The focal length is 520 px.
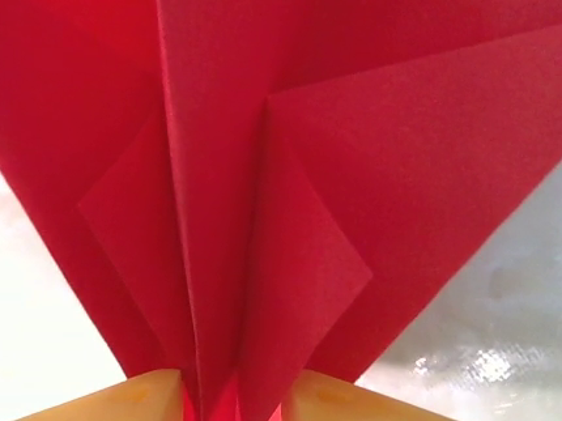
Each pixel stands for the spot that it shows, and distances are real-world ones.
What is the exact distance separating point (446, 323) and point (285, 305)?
0.129 ft

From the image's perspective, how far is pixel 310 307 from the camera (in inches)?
2.93

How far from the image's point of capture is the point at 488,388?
10.4 cm

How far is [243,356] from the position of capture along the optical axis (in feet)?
0.289

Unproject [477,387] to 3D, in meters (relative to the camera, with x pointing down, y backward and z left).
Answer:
(0.034, -0.104, -0.038)

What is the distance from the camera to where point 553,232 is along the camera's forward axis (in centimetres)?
9.5

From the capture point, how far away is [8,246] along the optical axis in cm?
10.5

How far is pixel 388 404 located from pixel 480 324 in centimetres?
3.3

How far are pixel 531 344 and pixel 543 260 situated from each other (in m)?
0.017

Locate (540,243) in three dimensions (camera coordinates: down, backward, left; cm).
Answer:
(0.6, -9.6, -4.6)

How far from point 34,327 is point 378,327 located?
74 mm

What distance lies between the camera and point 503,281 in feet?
0.322

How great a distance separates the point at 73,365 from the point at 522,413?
0.093 meters

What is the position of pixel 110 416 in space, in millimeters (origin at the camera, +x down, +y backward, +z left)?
(29, -71, 24)

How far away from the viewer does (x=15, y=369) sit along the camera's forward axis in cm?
11.3

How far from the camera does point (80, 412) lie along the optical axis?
0.071 metres

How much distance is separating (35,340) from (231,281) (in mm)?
57

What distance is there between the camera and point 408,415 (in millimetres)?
74

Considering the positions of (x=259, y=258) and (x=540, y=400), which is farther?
(x=540, y=400)
